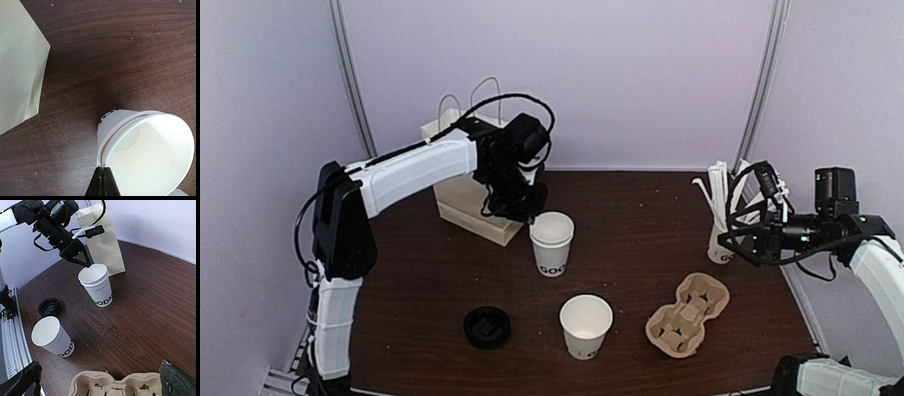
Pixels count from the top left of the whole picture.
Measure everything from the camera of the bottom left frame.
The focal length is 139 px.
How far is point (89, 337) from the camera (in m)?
0.401
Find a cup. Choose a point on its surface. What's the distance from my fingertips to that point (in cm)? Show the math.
Where the fingertips would meet: at (100, 371), depth: about 9.2 cm
Cup: at (98, 291), depth: about 41.3 cm
Forward = object depth - fingertip depth = 41.3 - 9.2 = 32.1 cm
Right of the fingertips: about -0.1 cm
Down from the fingertips: about -6.9 cm
Straight-line distance = sqrt(forward^2 + right^2 + down^2) = sqrt(32.1^2 + (-0.1)^2 + (-6.9)^2) = 32.8 cm
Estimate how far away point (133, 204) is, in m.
0.574
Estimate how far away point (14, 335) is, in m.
0.497
